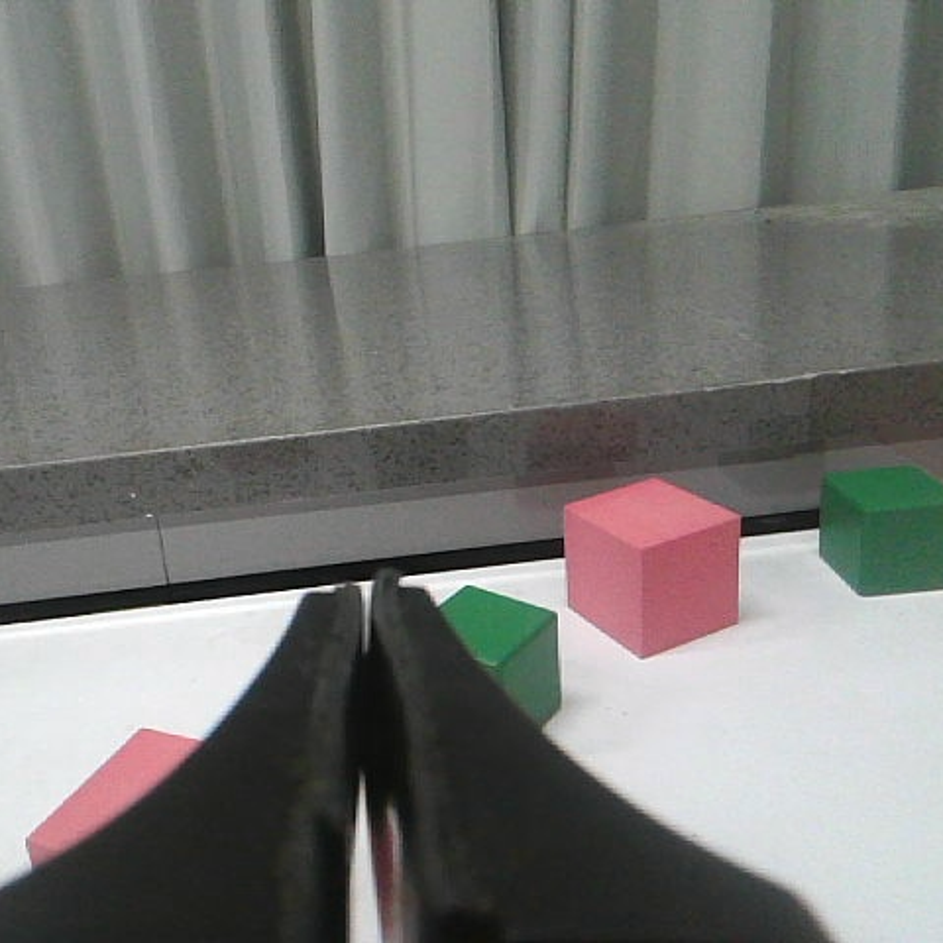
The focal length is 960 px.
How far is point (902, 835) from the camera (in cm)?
34.8
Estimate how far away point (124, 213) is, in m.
1.14
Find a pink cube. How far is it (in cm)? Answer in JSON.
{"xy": [651, 566], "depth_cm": 45.2}
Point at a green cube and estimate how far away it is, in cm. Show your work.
Position in the image: (503, 645)
Edge pixels: (469, 586), (561, 686)
Size in the image = √((561 − 469)² + (686 − 586)²) = 136 px
Actual size ≈ 5.9 cm
Distance from the camera = focal length × actual size ÷ size in the image = 960 × 5.9 ÷ 136 = 41.6 cm
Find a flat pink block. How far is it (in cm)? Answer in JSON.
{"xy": [109, 792], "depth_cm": 32.6}
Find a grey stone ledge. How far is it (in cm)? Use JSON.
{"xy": [323, 393], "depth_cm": 60.3}
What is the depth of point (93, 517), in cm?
54.4
